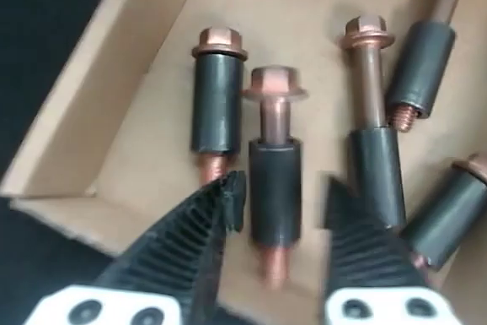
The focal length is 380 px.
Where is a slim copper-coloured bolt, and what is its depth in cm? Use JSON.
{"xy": [366, 35], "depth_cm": 13.7}
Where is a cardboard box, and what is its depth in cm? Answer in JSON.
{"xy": [102, 164], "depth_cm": 14.1}
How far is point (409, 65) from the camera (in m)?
0.136
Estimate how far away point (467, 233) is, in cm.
13.1
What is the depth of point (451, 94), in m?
0.151
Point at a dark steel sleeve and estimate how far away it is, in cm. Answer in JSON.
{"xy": [424, 56], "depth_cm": 13.6}
